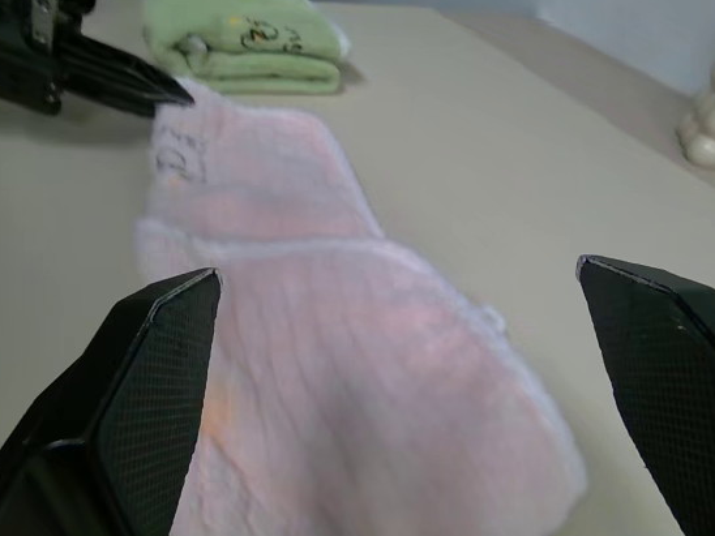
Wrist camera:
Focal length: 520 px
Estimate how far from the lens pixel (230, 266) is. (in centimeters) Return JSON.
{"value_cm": 21.8}
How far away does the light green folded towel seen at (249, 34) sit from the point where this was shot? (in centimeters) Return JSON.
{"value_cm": 39.6}
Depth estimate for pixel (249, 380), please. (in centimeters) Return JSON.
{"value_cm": 19.2}
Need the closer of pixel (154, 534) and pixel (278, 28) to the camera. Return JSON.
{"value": "pixel (154, 534)"}
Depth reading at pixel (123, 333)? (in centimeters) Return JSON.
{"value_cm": 6.9}
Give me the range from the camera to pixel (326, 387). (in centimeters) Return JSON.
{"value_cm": 18.9}
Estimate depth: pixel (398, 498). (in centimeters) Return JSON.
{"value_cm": 16.7}
